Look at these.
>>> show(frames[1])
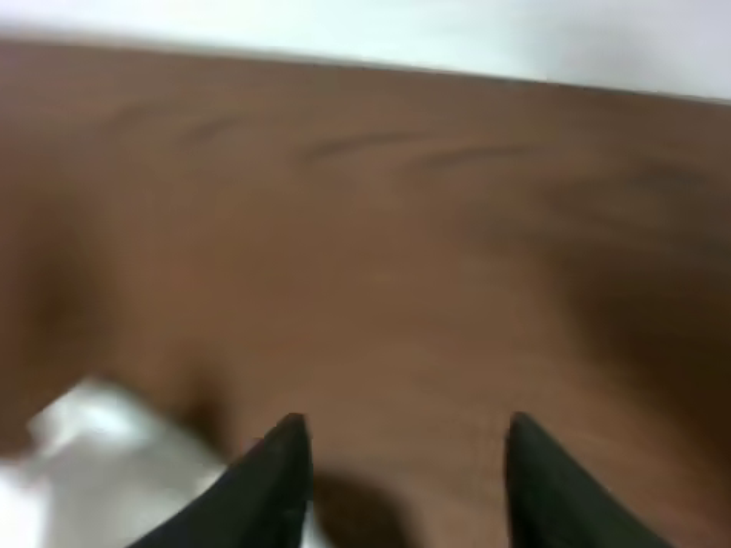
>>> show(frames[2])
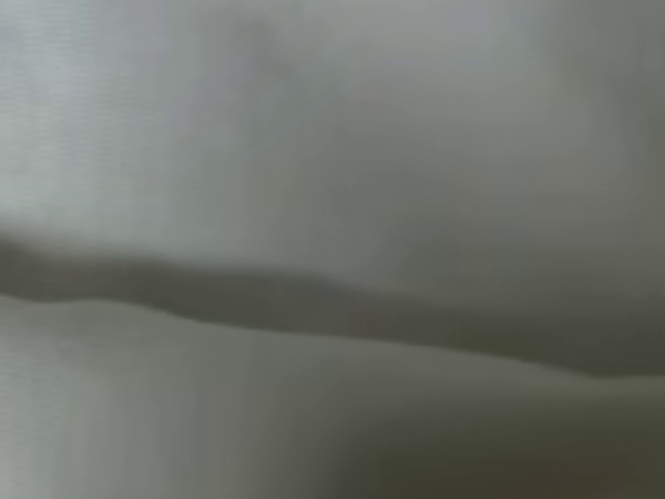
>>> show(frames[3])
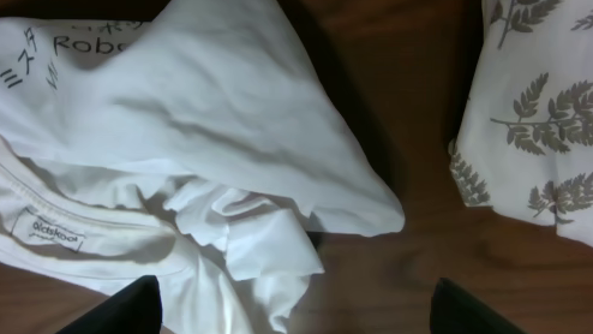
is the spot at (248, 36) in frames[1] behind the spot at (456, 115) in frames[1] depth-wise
yes
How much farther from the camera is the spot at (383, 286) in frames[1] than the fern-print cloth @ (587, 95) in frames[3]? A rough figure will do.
12cm
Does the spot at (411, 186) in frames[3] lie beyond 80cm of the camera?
no
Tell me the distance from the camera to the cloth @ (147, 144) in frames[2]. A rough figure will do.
around 11cm
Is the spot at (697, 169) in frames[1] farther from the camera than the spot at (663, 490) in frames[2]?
yes
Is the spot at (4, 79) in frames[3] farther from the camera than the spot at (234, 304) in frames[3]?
no
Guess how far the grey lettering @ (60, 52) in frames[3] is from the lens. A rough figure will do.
around 24cm
